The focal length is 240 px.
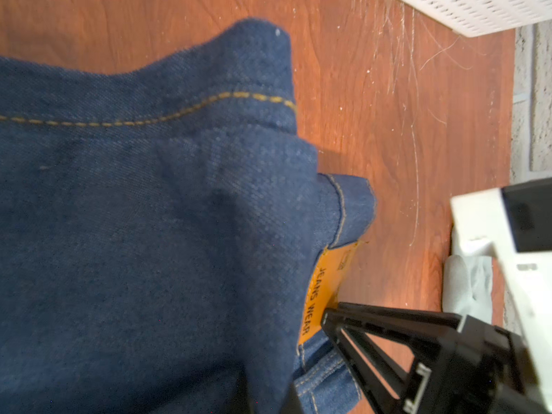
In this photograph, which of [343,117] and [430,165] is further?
[430,165]

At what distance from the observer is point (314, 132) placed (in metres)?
0.189

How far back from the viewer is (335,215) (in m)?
0.149

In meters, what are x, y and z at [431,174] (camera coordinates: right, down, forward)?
(0.174, -0.033, 0.280)

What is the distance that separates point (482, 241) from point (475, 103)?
0.935ft

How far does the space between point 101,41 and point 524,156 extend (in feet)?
2.005

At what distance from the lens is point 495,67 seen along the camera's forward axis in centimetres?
35.8

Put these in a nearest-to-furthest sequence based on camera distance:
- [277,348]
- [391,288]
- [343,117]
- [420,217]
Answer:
[277,348], [343,117], [391,288], [420,217]

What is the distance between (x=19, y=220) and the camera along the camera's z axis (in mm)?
82

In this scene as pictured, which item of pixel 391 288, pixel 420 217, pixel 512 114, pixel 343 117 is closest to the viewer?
pixel 343 117

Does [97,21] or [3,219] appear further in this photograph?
[97,21]

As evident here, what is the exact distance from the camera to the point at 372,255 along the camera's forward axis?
230mm

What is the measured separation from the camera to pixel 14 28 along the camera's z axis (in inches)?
3.86

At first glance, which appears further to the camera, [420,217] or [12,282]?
[420,217]

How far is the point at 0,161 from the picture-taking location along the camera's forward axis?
0.274ft

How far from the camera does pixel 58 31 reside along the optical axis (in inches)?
4.16

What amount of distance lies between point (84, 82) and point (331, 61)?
168mm

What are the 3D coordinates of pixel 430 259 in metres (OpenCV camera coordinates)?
(0.178, 0.057, 0.284)

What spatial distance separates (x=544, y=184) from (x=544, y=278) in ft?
0.137

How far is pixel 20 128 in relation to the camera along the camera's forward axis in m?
0.090

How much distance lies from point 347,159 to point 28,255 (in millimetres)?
205

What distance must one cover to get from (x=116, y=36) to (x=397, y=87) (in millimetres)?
235

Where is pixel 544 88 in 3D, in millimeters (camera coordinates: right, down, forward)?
(439, -181, 422)
